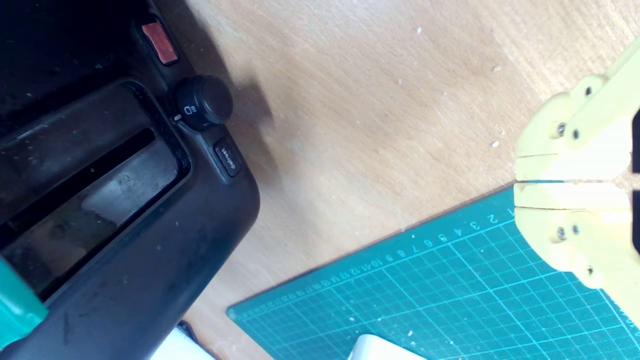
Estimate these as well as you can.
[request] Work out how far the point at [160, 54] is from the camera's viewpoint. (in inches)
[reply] 10.3 in
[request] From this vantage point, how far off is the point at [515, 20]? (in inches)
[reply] 8.8 in
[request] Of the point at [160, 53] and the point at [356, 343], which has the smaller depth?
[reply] the point at [160, 53]
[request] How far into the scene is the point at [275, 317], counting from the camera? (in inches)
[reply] 19.6 in
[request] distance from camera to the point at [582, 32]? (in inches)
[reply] 8.4 in
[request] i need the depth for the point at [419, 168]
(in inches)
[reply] 11.9 in
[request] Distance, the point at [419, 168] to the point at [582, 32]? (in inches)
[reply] 5.3 in
